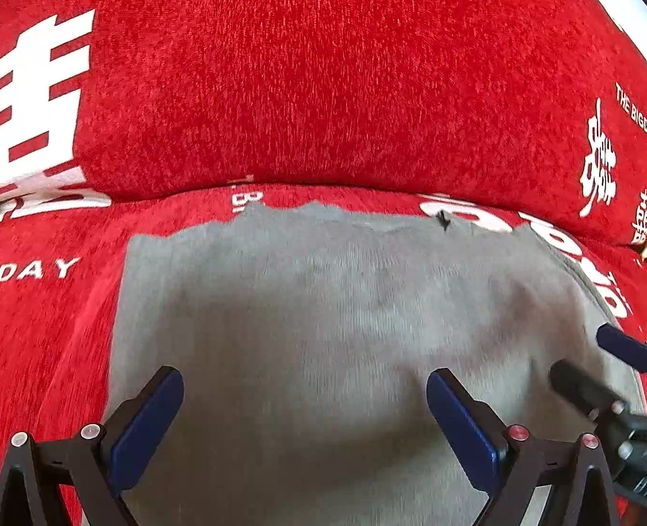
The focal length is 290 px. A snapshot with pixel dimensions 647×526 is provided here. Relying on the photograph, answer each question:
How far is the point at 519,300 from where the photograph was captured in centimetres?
18.1

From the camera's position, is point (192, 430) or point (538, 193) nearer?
point (192, 430)

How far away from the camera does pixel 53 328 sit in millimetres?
157

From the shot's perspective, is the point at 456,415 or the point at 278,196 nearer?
the point at 456,415

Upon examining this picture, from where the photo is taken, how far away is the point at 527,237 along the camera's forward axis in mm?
274

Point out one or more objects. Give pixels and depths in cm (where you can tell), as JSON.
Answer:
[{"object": "red sofa backrest", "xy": [301, 83], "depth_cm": 22.6}, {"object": "red sofa seat", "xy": [25, 321]}, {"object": "grey knitted garment", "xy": [325, 321], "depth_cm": 15.2}]

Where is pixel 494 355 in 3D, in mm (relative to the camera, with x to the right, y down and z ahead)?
(100, 51, 142)

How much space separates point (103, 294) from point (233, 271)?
0.404ft

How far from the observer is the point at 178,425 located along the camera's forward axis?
105mm

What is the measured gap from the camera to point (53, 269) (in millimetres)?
195

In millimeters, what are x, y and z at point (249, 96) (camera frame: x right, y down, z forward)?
(-64, -151, 228)

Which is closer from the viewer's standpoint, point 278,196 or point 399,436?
point 399,436

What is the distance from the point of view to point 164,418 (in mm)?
83

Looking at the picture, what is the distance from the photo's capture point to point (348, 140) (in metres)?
0.27

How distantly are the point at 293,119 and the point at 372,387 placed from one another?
23.1cm

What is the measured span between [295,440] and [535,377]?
0.14 meters

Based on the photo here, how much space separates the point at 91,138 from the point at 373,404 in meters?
0.34

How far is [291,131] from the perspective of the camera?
10.11 inches
